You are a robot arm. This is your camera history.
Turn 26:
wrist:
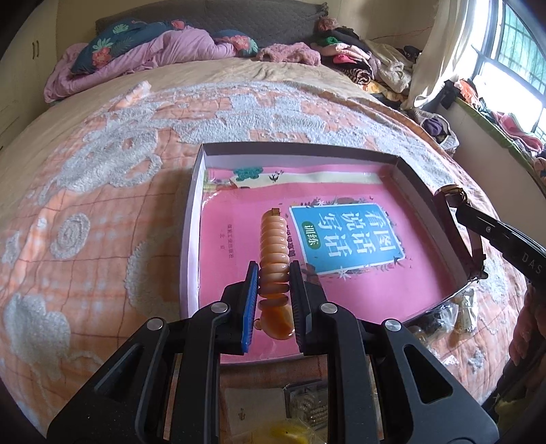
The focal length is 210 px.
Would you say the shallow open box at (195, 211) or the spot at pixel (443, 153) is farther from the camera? Of the shallow open box at (195, 211) and the spot at pixel (443, 153), the one sitting further away is the spot at pixel (443, 153).
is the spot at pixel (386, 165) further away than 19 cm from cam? yes
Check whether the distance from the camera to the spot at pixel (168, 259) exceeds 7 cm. yes
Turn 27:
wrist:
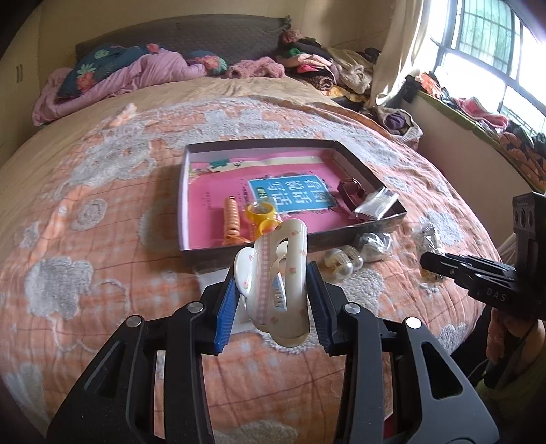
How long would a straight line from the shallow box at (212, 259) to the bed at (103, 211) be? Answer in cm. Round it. Measured point to point, the shallow box at (212, 259) and the bed at (103, 211) are 21 cm apart.
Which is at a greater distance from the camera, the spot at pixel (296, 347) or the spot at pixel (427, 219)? In terms of distance to the camera, between the spot at pixel (296, 347) and the spot at pixel (427, 219) the larger belongs to the spot at pixel (427, 219).
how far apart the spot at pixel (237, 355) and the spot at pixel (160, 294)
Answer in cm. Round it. From the spot at pixel (237, 355) to the spot at pixel (160, 294) it is 10 cm.
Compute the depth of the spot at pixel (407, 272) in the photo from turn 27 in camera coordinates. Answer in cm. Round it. From where the picture was taken, the spot at pixel (407, 272) in the photo from turn 27 is about 24 cm away.
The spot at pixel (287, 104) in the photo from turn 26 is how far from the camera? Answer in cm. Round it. The depth at the spot at pixel (287, 104) in the photo from turn 26 is 47 cm.
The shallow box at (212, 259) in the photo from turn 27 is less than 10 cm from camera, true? no
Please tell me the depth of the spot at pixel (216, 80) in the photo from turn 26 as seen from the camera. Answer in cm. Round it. The spot at pixel (216, 80) in the photo from turn 26 has a depth from the camera of 60 cm.
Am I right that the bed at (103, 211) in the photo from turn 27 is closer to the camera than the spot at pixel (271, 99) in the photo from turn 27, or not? yes
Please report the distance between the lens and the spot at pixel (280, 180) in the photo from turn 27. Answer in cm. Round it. The spot at pixel (280, 180) in the photo from turn 27 lies at roughly 34 cm from the camera.
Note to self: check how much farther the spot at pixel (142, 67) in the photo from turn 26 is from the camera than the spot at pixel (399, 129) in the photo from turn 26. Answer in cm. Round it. Along the optical axis, the spot at pixel (142, 67) in the photo from turn 26 lies beyond the spot at pixel (399, 129) in the photo from turn 26 by 35 cm.
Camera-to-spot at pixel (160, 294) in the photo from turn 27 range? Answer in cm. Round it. The spot at pixel (160, 294) in the photo from turn 27 has a depth from the camera of 18 cm.
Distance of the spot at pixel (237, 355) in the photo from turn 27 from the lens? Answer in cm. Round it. The photo places the spot at pixel (237, 355) in the photo from turn 27 at a depth of 16 cm.
